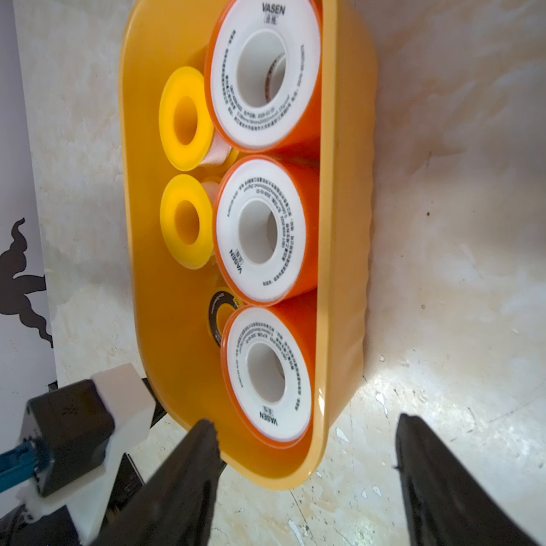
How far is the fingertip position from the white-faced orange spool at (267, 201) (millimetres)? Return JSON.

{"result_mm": 101}

